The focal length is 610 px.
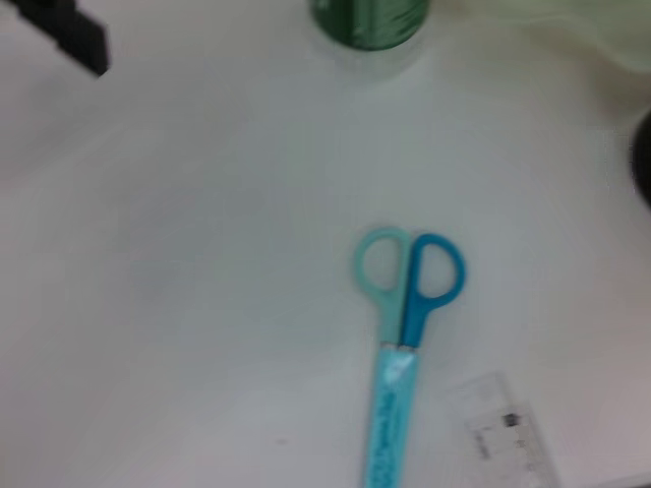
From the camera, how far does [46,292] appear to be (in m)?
0.288

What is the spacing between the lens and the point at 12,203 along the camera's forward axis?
0.299 meters

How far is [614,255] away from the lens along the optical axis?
28.8 cm

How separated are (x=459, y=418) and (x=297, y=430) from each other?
0.233 feet

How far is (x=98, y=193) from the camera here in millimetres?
300

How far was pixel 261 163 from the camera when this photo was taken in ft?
0.993

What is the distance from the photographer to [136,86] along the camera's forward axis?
12.35 inches

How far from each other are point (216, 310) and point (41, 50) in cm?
16.6

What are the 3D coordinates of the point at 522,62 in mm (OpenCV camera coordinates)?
(96, -92, 314)

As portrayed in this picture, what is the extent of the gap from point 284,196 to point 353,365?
0.285 ft

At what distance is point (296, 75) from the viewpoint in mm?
314

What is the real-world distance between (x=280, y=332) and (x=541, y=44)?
0.196 metres

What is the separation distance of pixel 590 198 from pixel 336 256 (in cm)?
12.4

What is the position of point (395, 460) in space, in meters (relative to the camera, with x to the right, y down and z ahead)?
(0.027, 0.091, 0.264)

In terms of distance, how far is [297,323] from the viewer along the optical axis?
282 mm

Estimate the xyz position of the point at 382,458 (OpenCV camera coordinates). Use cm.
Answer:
(2.2, 9.1, 26.4)

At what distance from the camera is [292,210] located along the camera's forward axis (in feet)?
0.972

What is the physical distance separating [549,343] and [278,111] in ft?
0.558
